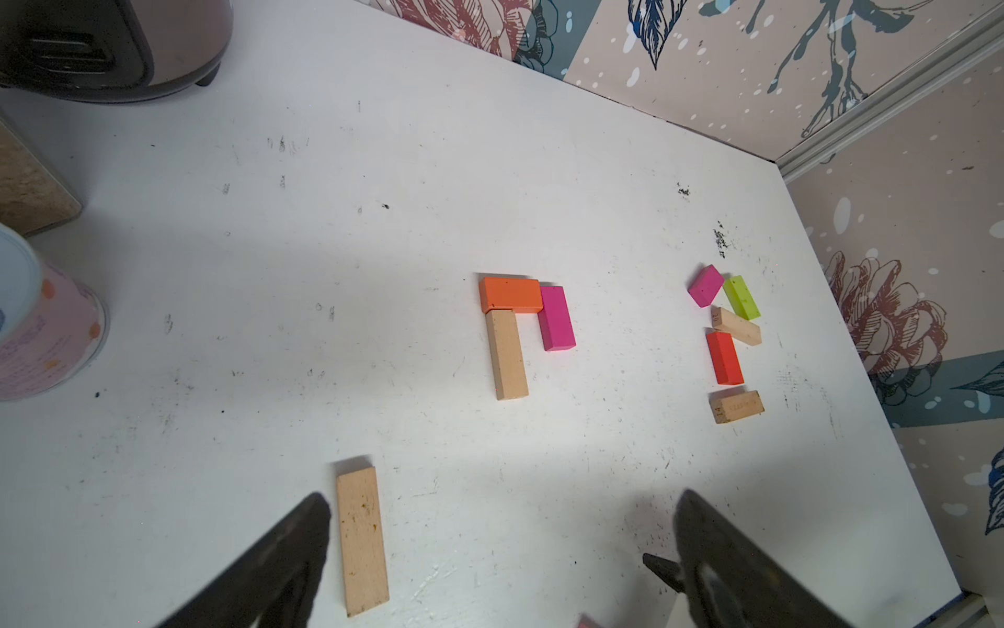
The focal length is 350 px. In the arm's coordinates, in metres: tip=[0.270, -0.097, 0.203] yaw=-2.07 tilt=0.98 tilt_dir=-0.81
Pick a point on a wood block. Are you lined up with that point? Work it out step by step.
Wood block: at (364, 563)
Going straight down, the gripper lands at: (388, 494)
Gap right in the image ≈ -0.012 m
Gap up in the image ≈ -0.036 m
Image right, in the arm's axes = (cos(yaw), sin(yaw)) = (cos(-2.07), sin(-2.07)) = (-0.479, -0.878)
Image up, in the arm's axes = (-sin(yaw), cos(yaw)) = (0.878, -0.479)
Move = gap right * image right + gap up * image up = -0.012 * (-0.479, -0.878) + (-0.036) * (0.878, -0.479) = (-0.026, 0.028) m
Goal = tip + move = (0.270, -0.097) + (-0.026, 0.028) = (0.244, -0.069) m
Distance to move = sqrt((-0.026)^2 + 0.028^2) = 0.038 m
Lined up (within 0.02 m)? 0.038 >= 0.02, so no
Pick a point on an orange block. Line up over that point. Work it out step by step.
Orange block: at (507, 293)
Going straight down, the gripper lands at: (388, 494)
Gap right in the image ≈ 0.086 m
Gap up in the image ≈ 0.160 m
Image right, in the arm's axes = (cos(yaw), sin(yaw)) = (cos(-2.07), sin(-2.07)) = (-0.479, -0.878)
Image up, in the arm's axes = (-sin(yaw), cos(yaw)) = (0.878, -0.479)
Move = gap right * image right + gap up * image up = 0.086 * (-0.479, -0.878) + 0.160 * (0.878, -0.479) = (0.099, -0.152) m
Goal = tip + move = (0.270, -0.097) + (0.099, -0.152) = (0.369, -0.249) m
Distance to move = sqrt(0.099^2 + (-0.152)^2) = 0.181 m
Lined up before moving (within 0.02 m)? 0.181 >= 0.02, so no
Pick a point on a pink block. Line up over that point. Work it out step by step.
Pink block: at (556, 321)
Going straight down, the gripper lands at: (388, 494)
Gap right in the image ≈ 0.138 m
Gap up in the image ≈ 0.141 m
Image right, in the arm's axes = (cos(yaw), sin(yaw)) = (cos(-2.07), sin(-2.07)) = (-0.479, -0.878)
Image up, in the arm's axes = (-sin(yaw), cos(yaw)) = (0.878, -0.479)
Move = gap right * image right + gap up * image up = 0.138 * (-0.479, -0.878) + 0.141 * (0.878, -0.479) = (0.058, -0.189) m
Goal = tip + move = (0.270, -0.097) + (0.058, -0.189) = (0.328, -0.286) m
Distance to move = sqrt(0.058^2 + (-0.189)^2) = 0.198 m
Lined up before moving (within 0.02 m)? 0.198 >= 0.02, so no
